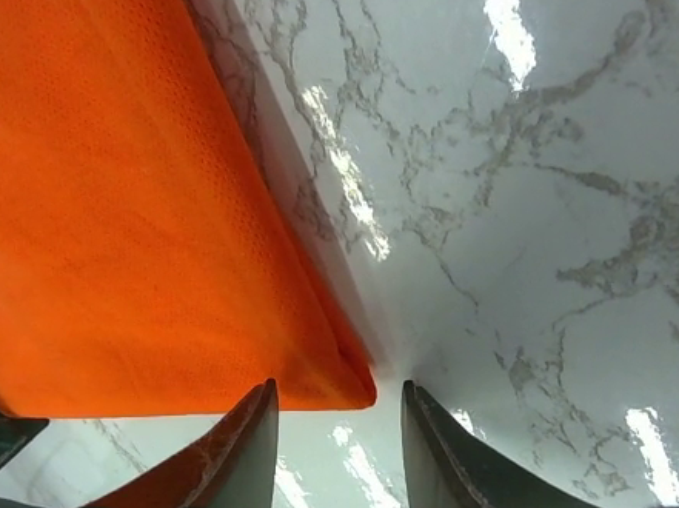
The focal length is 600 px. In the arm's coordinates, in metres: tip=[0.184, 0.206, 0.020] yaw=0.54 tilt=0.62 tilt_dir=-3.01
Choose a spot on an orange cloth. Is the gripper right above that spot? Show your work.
Orange cloth: pixel (63, 200)
Spot straight below the gripper: (341, 394)
Gap right in the picture ~ -0.086 m
Gap up in the picture ~ 0.033 m
Picture right, in the arm's axes = (cos(yaw), sin(yaw)) = (cos(0.54), sin(0.54)) = (0.858, 0.514)
Picture up, in the arm's axes = (-sin(yaw), cos(yaw)) = (-0.514, 0.858)
Move = gap right * picture right + gap up * picture up = -0.086 * (0.858, 0.514) + 0.033 * (-0.514, 0.858) = (-0.091, -0.016) m
Target = tip + move = (0.184, 0.206) + (-0.091, -0.016) = (0.093, 0.190) m
Length of the move = sqrt((-0.091)**2 + (-0.016)**2) = 0.092 m
Lined up (within 0.02 m)? 0.092 >= 0.02, so no
